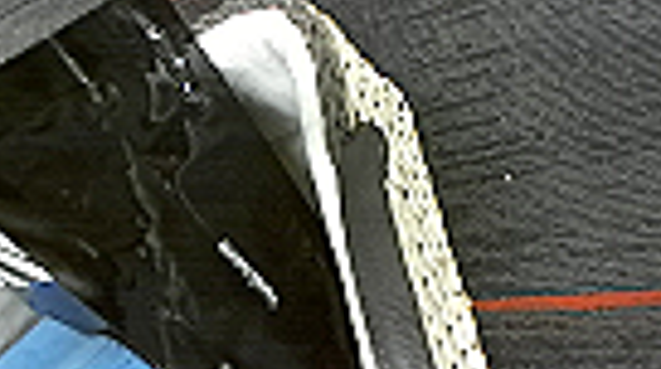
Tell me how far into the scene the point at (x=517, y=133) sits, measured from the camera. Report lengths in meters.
0.308m

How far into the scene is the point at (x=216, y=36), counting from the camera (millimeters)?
200mm

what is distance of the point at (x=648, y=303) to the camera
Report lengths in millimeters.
275mm

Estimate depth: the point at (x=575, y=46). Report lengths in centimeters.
29.8cm

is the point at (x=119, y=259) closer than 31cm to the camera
Yes

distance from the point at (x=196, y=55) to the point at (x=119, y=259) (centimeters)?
9.8cm

